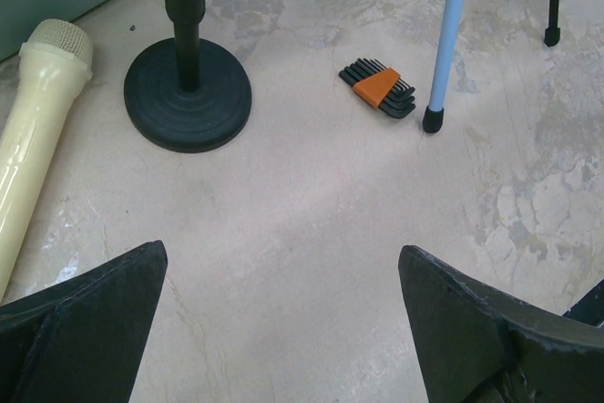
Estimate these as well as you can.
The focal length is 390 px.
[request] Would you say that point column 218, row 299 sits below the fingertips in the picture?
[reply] Yes
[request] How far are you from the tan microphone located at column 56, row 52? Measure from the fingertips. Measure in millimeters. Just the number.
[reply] 259
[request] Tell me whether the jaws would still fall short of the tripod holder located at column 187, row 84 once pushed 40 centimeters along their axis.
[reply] No
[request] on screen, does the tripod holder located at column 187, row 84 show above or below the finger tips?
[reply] Above
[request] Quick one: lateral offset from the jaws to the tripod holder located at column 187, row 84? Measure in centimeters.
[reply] left 8.7
